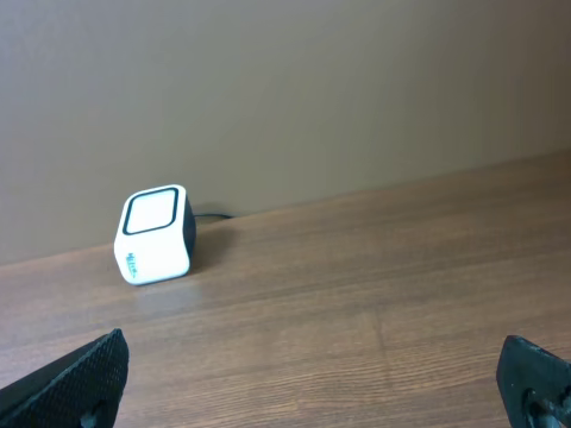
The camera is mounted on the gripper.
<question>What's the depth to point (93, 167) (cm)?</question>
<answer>about 60.5 cm</answer>
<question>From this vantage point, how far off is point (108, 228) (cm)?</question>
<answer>about 65.0 cm</answer>
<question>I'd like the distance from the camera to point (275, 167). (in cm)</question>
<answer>about 61.1 cm</answer>
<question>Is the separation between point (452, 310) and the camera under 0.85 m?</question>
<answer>yes</answer>
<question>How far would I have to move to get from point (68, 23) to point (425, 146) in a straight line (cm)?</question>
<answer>about 53.0 cm</answer>
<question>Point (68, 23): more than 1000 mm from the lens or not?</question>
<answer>no</answer>
